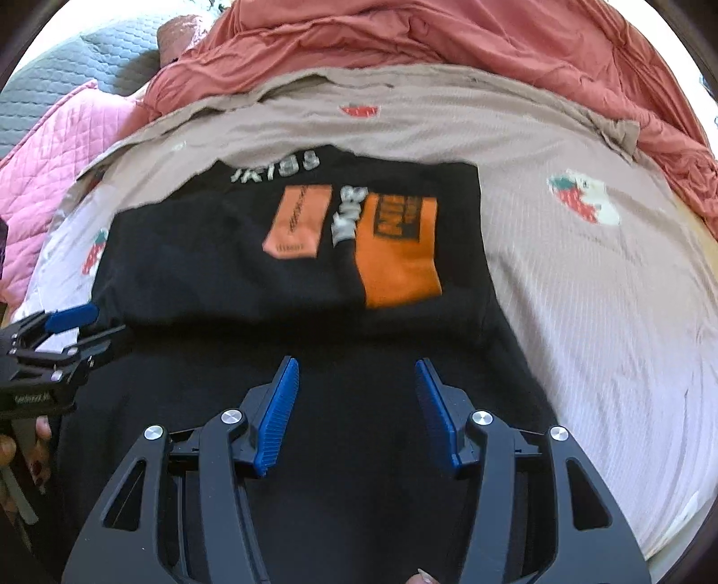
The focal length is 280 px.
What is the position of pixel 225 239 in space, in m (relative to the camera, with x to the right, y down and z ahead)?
(-0.097, -0.042, 0.185)

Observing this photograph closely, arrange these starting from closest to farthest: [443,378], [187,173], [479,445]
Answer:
[479,445] → [443,378] → [187,173]

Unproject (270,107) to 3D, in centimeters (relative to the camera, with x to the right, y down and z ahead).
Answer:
(-14.2, -31.2, 36.2)

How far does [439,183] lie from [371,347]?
0.152 metres

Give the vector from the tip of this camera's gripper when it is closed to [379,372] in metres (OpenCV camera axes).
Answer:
(0.011, 0.004, 0.012)

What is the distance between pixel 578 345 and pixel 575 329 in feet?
0.038

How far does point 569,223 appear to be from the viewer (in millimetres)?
190

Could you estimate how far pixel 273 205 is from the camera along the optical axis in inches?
8.36

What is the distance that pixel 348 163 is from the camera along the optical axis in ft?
0.797

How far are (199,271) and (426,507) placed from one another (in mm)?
196

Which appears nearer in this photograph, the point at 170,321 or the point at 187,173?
the point at 170,321

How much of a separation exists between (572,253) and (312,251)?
8.17 inches

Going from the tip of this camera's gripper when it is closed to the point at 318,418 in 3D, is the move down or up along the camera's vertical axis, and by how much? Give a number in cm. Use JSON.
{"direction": "down", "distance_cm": 2.6}

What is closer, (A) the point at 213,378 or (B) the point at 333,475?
(B) the point at 333,475

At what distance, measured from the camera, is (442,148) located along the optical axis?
0.841ft

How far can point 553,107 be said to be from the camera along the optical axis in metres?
0.302

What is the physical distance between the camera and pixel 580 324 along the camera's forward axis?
142 millimetres

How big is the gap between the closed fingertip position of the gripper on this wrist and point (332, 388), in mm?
20

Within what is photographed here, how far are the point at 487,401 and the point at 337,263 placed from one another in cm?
11.7

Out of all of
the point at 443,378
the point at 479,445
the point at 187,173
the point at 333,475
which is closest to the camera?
the point at 479,445

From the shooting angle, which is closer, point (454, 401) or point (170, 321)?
point (454, 401)

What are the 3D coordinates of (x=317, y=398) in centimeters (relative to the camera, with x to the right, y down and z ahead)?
(-2.0, 5.3, 13.6)

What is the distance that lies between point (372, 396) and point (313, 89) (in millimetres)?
479

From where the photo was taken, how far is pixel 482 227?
19.6cm

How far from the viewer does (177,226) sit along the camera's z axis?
0.194 meters

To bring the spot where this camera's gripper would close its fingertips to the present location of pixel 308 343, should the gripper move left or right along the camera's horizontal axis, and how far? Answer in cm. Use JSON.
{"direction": "left", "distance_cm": 2.8}

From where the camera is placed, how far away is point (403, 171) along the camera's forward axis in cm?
22.6
